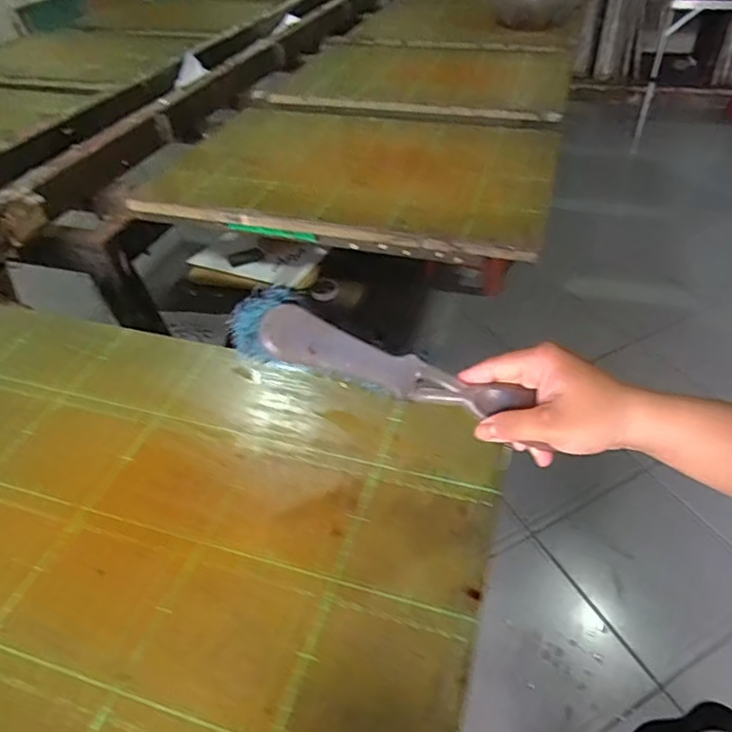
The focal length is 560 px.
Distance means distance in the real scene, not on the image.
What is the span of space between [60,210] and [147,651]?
0.747 meters

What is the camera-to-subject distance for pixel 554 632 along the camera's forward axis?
48.19 inches

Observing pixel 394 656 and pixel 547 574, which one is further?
pixel 547 574

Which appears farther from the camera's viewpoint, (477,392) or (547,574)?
(547,574)

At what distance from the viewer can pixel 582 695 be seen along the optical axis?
3.711 ft

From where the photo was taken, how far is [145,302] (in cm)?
89.7

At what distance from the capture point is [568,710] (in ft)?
3.662

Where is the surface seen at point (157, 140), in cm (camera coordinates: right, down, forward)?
(-35.8, -38.8, 96.3)

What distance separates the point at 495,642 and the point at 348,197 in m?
0.982

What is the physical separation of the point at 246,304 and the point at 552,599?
1162 mm

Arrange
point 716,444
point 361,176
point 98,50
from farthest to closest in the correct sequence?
point 98,50, point 361,176, point 716,444

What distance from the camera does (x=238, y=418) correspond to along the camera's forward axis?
1.633 ft

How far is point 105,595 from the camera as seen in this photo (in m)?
0.382

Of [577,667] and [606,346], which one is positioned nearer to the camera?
[577,667]

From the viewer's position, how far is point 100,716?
1.079 feet

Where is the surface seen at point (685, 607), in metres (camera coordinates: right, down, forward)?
(0.716, 0.541, 1.237)

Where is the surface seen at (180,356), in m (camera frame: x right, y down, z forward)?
(-0.184, -0.009, 0.558)

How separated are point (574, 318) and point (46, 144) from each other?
1728 millimetres

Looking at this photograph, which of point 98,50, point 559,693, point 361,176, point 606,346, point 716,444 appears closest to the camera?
point 716,444

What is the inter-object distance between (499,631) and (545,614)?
0.396 feet

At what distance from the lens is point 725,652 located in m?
1.167

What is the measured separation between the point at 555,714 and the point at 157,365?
1069mm

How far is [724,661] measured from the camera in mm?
1156
